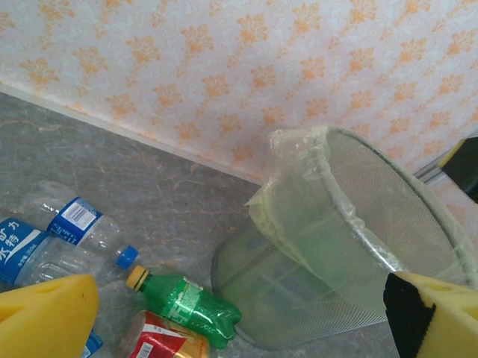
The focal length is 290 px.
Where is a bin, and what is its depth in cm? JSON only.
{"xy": [336, 246], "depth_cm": 28.4}
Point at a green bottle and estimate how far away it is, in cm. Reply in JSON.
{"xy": [187, 302], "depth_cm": 37.8}
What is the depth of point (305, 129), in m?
0.344
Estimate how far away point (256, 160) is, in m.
0.729
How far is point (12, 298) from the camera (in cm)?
7.5
